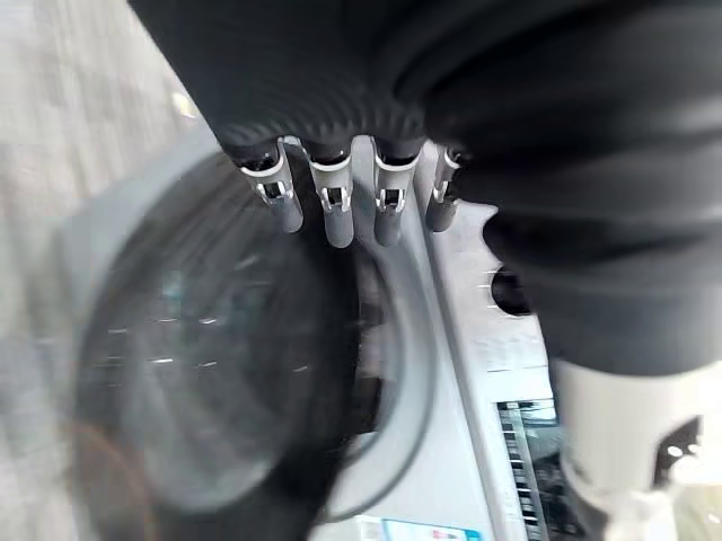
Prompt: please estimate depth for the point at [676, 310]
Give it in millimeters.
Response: 66 millimeters

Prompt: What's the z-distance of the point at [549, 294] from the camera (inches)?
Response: 2.9 inches

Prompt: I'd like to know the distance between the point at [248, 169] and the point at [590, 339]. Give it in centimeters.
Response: 11.1 centimeters

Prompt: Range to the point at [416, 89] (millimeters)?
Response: 67 millimeters

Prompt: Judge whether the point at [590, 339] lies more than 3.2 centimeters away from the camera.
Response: yes

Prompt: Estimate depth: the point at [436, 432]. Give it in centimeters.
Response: 32.8 centimeters

